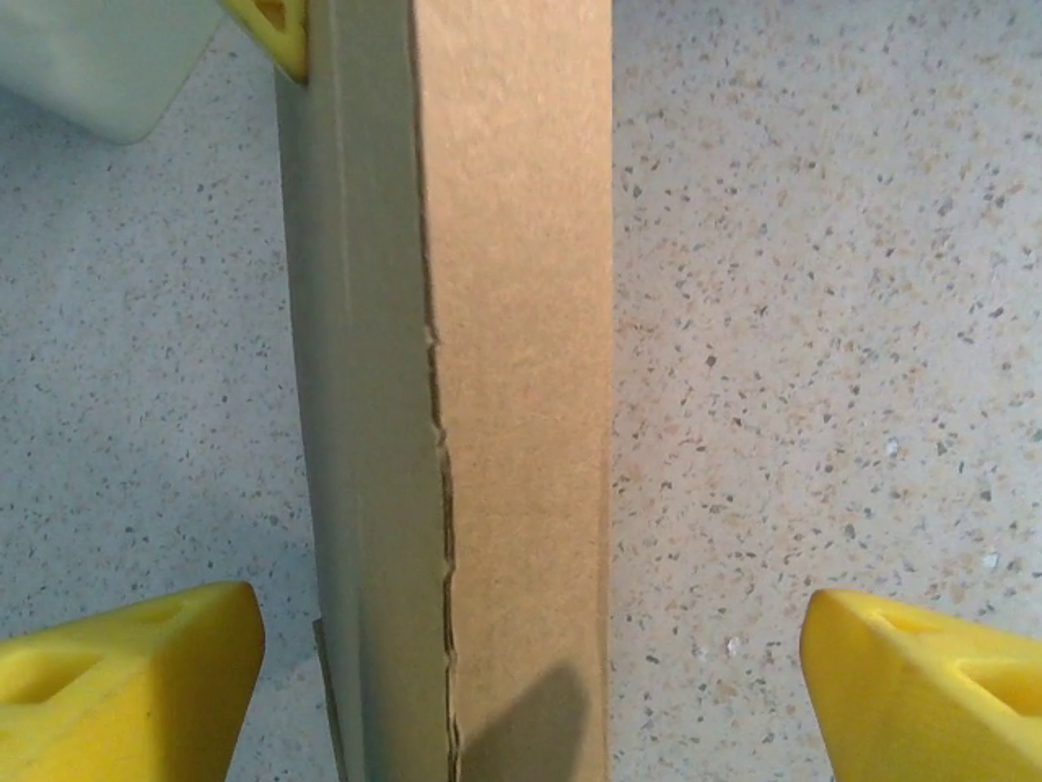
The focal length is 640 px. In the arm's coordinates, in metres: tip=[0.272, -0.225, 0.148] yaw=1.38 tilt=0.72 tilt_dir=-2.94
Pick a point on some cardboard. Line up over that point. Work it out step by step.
Cardboard: pixel (446, 134)
Going straight down, the gripper lands at: (529, 623)
Offset right in the image ≈ 0.009 m (measured in the arm's xy plane; from this camera angle, the point appears left of the landing spot)
Offset up in the image ≈ 0.048 m
Image right, in the arm's axes = (cos(yaw), sin(yaw)) = (cos(1.38), sin(1.38)) = (0.190, 0.982)
Image up, in the arm's axes = (-sin(yaw), cos(yaw)) = (-0.982, 0.190)
Move = offset right · image right + offset up · image up = 0.009 · (0.190, 0.982) + 0.048 · (-0.982, 0.190) = (-0.045, 0.018) m
Goal = tip + move = (0.272, -0.225) + (-0.045, 0.018) = (0.227, -0.207) m
Distance to move = √((-0.045)² + 0.018²) = 0.048 m
Already lined up (within 0.02 m)? 0.048 ≥ 0.02, so no
